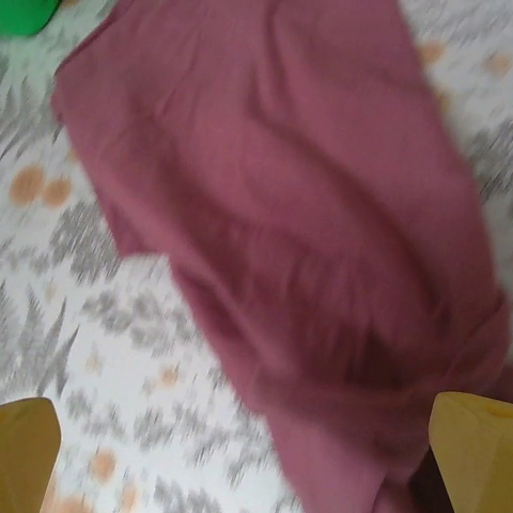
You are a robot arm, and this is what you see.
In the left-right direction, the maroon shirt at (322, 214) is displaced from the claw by 5.2 cm to the right.
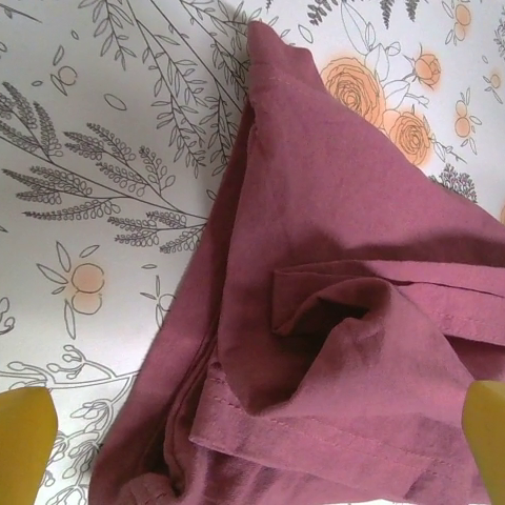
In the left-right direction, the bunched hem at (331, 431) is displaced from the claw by 3.1 cm to the right.
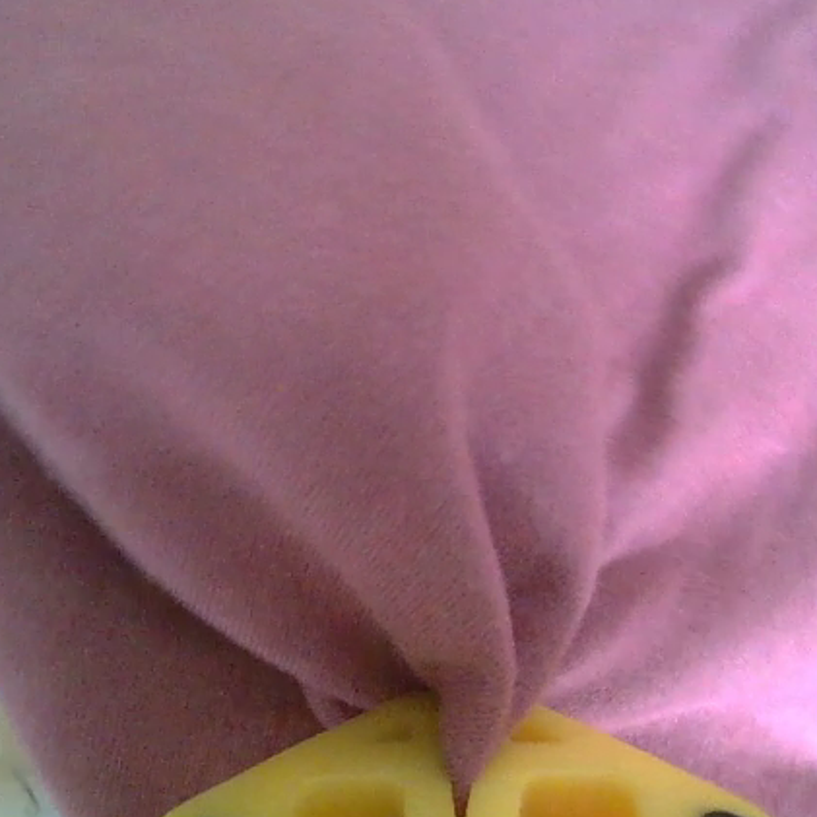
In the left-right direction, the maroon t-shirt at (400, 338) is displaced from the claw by 0.8 cm to the left.
